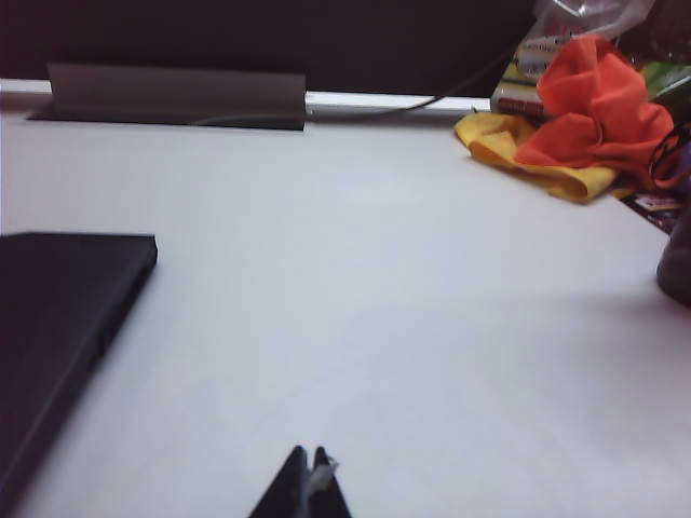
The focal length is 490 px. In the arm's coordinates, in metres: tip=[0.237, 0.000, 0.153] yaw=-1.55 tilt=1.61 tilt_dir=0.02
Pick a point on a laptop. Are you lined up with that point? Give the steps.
Laptop: at (59, 313)
Where the gripper would land, going straight down: below the picture
Offset right in the picture ≈ -0.171 m
Offset up in the picture ≈ 0.175 m
Picture right, in the arm's axes = (cos(yaw), sin(yaw)) = (cos(-1.55), sin(-1.55)) = (0.021, -1.000)
Picture up, in the arm's axes = (-sin(yaw), cos(yaw)) = (1.000, 0.021)
Move = offset right × picture right + offset up × picture up = -0.171 × (0.021, -1.000) + 0.175 × (1.000, 0.021) = (0.171, 0.175) m
Target = tip + move = (0.237, 0.000) + (0.171, 0.175) = (0.408, 0.175) m
Distance to move = √(0.171² + 0.175²) = 0.245 m
Lined up (within 0.02 m)? 0.245 ≥ 0.02, so no
